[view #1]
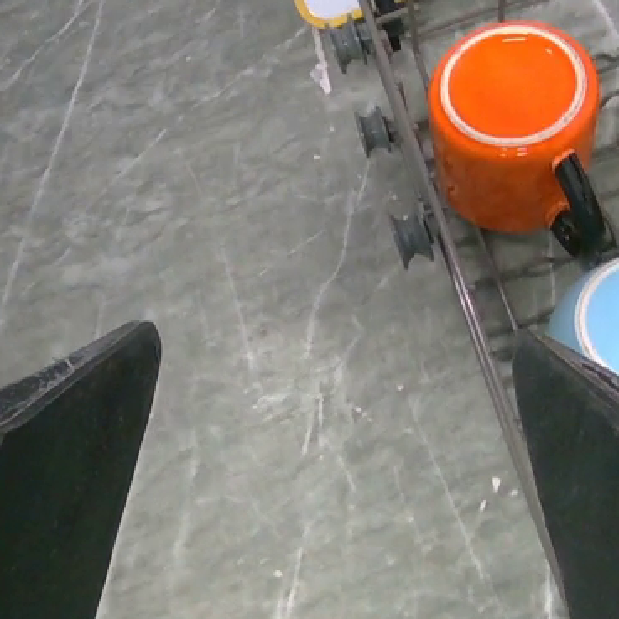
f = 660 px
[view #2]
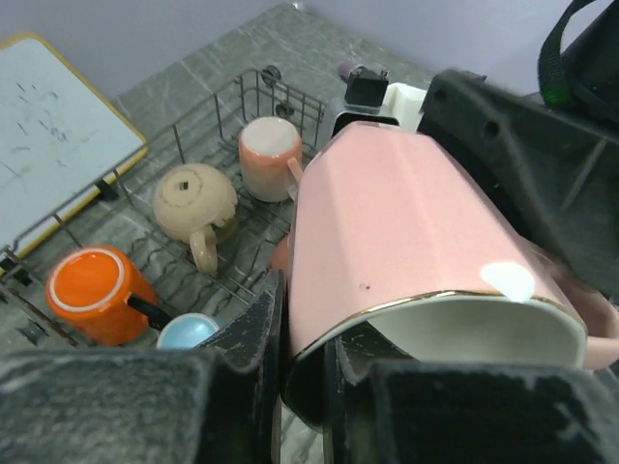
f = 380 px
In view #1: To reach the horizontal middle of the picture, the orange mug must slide left.
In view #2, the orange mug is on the left.
